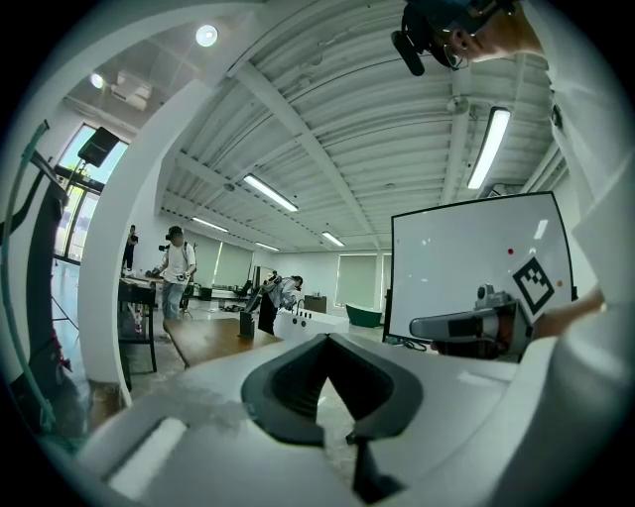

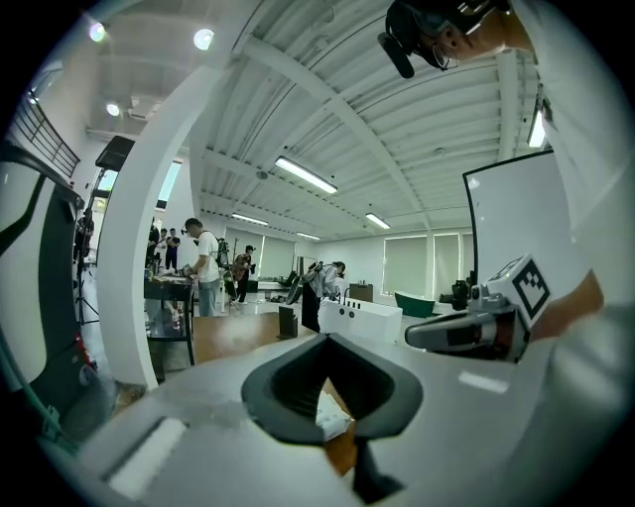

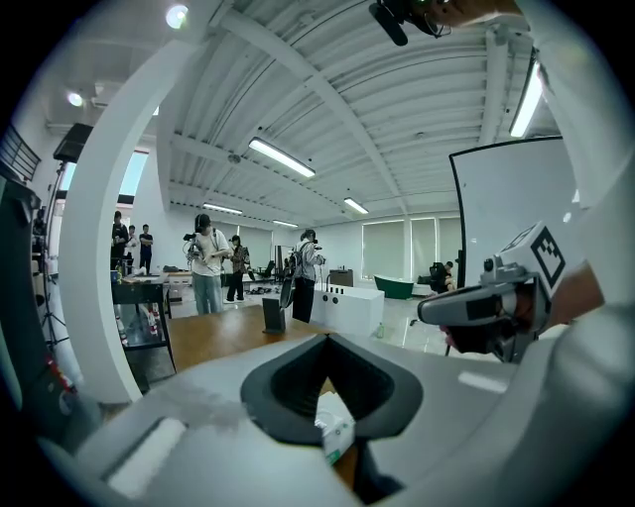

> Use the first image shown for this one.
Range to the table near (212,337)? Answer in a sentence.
The range from the camera to the table near (212,337) is 0.69 m.
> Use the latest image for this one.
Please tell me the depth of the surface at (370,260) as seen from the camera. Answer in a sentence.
From where the picture was taken, the surface at (370,260) is about 4.73 m away.
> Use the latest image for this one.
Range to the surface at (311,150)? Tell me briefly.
The surface at (311,150) is at a depth of 2.12 m.
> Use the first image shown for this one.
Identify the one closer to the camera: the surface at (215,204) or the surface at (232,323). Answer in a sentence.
Of the surface at (232,323) and the surface at (215,204), the one nearer the lens is the surface at (232,323).
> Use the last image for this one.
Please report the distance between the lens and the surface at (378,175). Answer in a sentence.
The distance between the camera and the surface at (378,175) comes out to 2.68 m.
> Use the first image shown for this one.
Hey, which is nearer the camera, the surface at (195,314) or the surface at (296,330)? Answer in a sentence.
Depth-wise, of the surface at (195,314) and the surface at (296,330), the nearer is the surface at (296,330).
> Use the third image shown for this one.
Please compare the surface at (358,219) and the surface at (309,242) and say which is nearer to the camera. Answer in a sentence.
Between the surface at (358,219) and the surface at (309,242), the one more in the foreground is the surface at (309,242).
